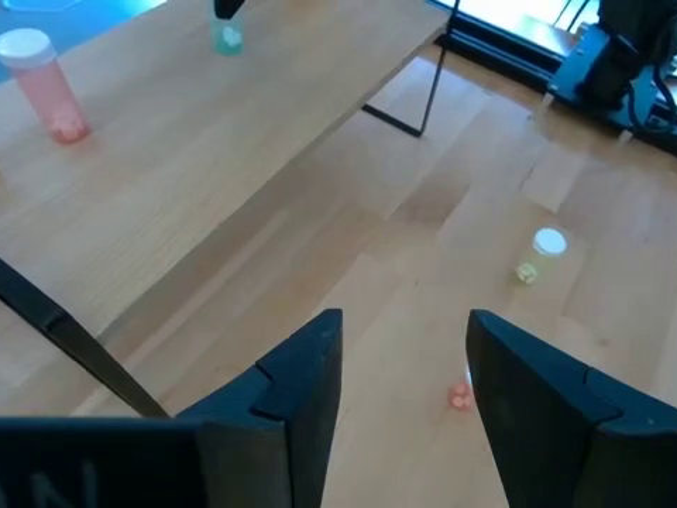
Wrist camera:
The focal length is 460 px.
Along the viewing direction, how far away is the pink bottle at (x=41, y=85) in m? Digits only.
0.252
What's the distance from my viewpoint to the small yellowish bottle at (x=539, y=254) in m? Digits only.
0.405
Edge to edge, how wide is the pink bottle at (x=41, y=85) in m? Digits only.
0.025
